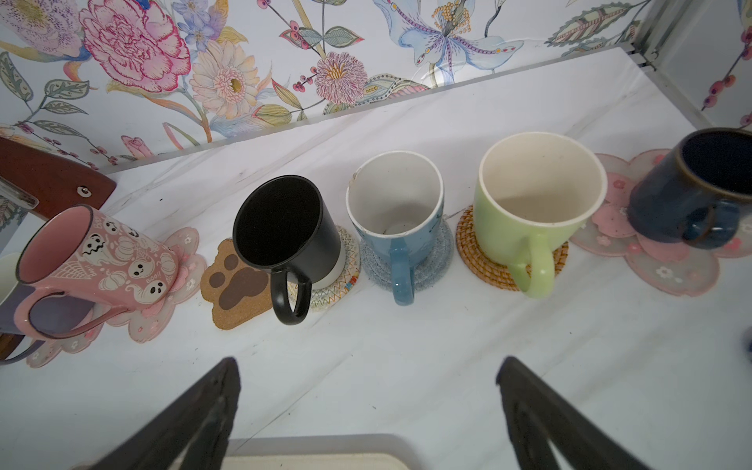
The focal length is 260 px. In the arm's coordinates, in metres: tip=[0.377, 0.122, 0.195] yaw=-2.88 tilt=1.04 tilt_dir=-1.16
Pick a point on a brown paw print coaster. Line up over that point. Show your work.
Brown paw print coaster: pixel (233, 284)
Where the gripper would land: (411, 386)
Offset right in the picture ≈ -0.215 m
Offset up in the picture ≈ 0.108 m
Picture right, in the arm's axes = (cos(yaw), sin(yaw)) = (cos(-2.88), sin(-2.88)) = (-0.966, -0.259)
Picture up, in the arm's axes = (-sin(yaw), cos(yaw)) = (0.259, -0.966)
Move = offset right * picture right + offset up * picture up = -0.215 * (-0.966, -0.259) + 0.108 * (0.259, -0.966) = (0.236, -0.049) m
Target = tip + move = (0.377, 0.122) + (0.236, -0.049) = (0.613, 0.073) m
Length of the move = sqrt(0.236^2 + (-0.049)^2) = 0.241 m
Lined up to begin with (within 0.02 m)? 0.241 >= 0.02, so no
